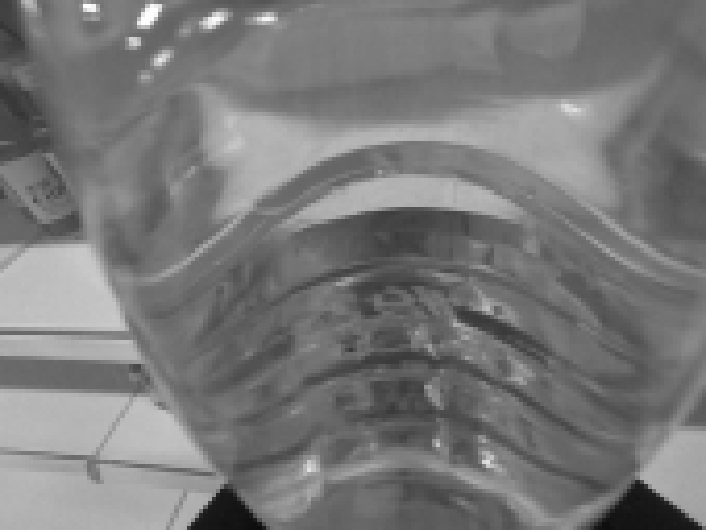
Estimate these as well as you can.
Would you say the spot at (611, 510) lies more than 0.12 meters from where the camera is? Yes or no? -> No.
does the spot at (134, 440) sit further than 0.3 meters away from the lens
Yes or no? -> Yes.
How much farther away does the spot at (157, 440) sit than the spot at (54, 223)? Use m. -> ~0.096 meters.
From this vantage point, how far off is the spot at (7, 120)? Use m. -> ~0.487 meters.
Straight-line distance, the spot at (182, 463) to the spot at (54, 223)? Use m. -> ~0.364 meters.
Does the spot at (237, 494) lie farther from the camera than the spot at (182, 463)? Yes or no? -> No.
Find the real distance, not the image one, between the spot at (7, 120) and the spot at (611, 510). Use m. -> ~0.636 meters.
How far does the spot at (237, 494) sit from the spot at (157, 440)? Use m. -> ~0.671 meters.
